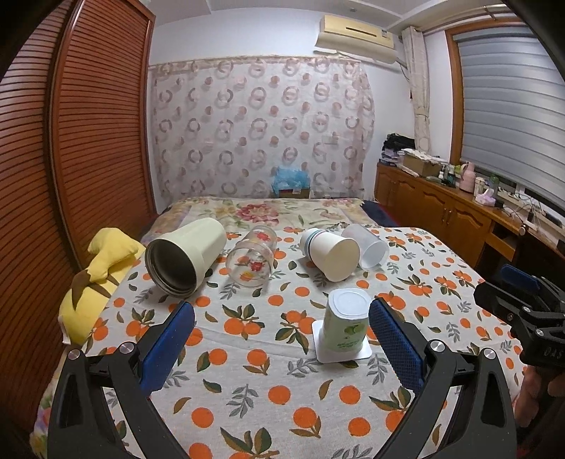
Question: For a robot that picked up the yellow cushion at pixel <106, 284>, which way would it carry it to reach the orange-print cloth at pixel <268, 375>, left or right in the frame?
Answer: right

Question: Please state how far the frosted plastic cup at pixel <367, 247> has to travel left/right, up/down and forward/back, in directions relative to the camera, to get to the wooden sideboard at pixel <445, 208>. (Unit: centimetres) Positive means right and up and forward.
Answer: [+107.2, +24.8, +93.9]

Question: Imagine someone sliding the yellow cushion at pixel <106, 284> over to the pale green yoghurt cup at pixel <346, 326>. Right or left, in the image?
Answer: right

